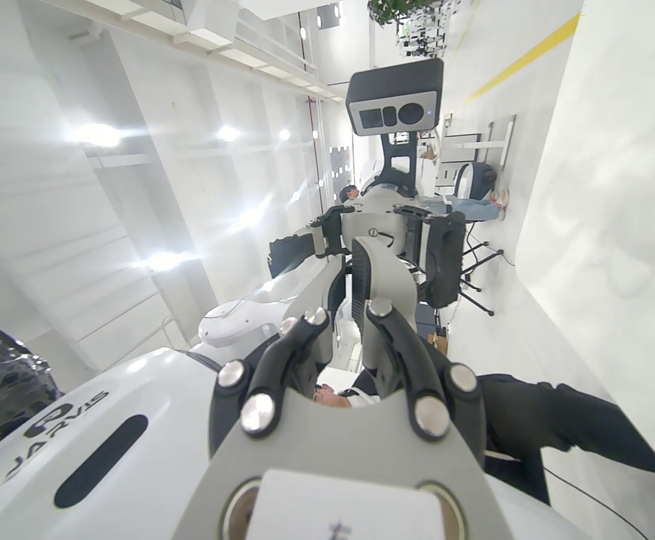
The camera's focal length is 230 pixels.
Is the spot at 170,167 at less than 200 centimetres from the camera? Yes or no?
No

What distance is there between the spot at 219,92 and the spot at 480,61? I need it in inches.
About 155.3 inches

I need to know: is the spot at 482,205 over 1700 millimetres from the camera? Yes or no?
Yes

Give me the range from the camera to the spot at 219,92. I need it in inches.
About 145.8 inches

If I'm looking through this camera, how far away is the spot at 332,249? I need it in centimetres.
About 18.5 centimetres

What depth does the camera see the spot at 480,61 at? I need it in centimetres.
About 311.1 centimetres

